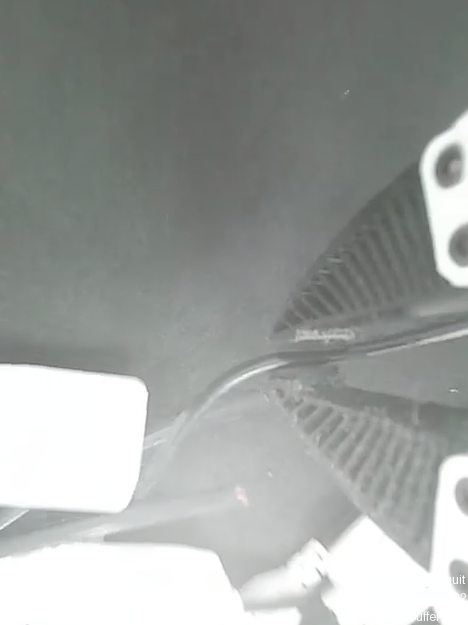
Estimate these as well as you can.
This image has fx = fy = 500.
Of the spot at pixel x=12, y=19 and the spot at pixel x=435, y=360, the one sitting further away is the spot at pixel x=435, y=360.
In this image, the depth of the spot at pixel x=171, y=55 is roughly 15.0 cm.
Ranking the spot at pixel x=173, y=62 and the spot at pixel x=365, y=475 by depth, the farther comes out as the spot at pixel x=173, y=62.
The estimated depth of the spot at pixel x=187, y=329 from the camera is 15.2 cm.
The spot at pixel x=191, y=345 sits 15.3 cm from the camera.
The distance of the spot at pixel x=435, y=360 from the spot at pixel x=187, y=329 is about 9.3 cm.
